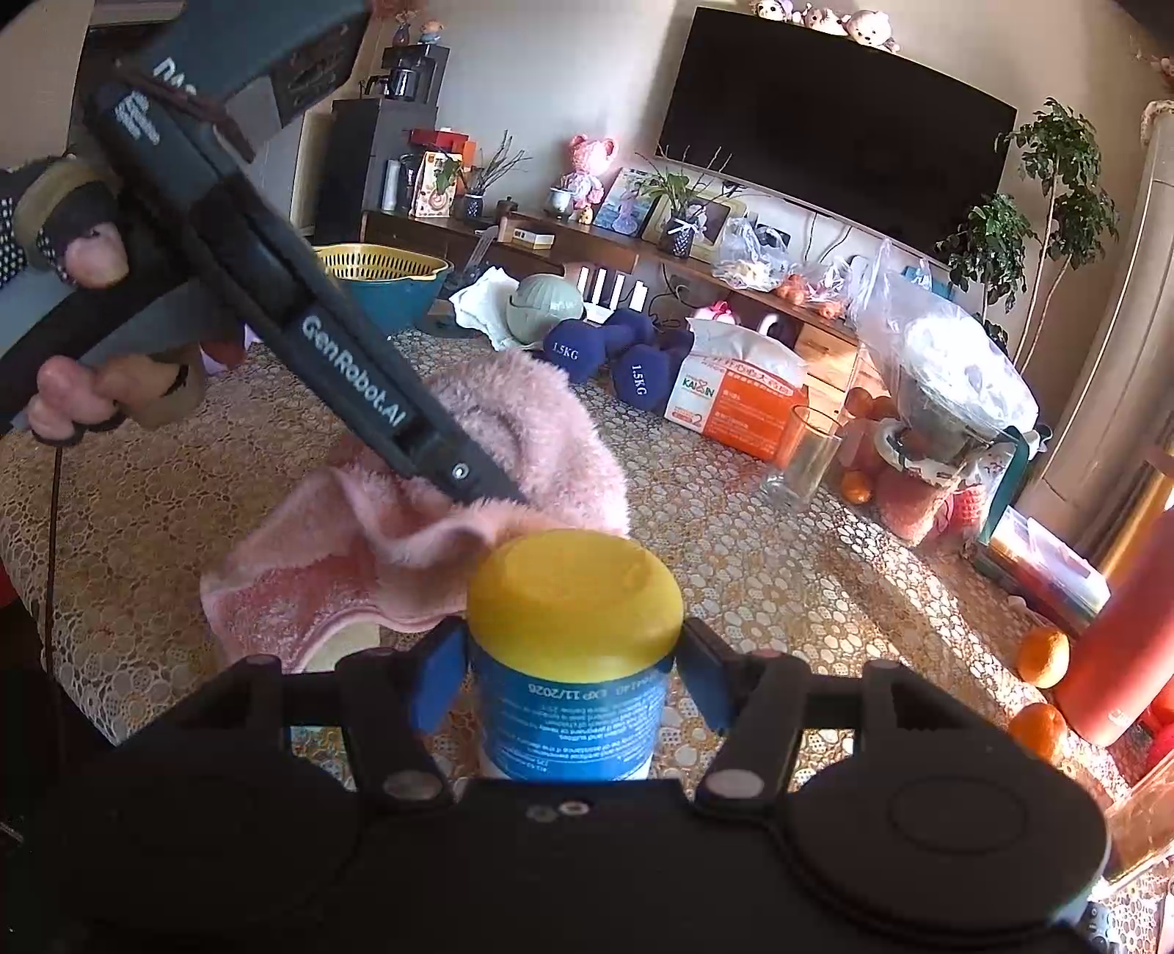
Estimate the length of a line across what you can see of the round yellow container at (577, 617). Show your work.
Physical size ≈ 4.6 cm
Edge pixels: (472, 655), (672, 655)
Size in the image = 672 - 472 = 200 px
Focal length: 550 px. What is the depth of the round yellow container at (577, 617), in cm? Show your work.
Distance = focal length * physical size / size in the image = 550 * 4.6 / 200 = 12.7 cm
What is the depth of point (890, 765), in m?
0.053
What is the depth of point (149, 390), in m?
0.131
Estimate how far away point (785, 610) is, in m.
0.339
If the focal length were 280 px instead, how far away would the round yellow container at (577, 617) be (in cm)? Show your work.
Distance = focal length * physical size / size in the image = 280 * 4.6 / 200 = 6.4 cm
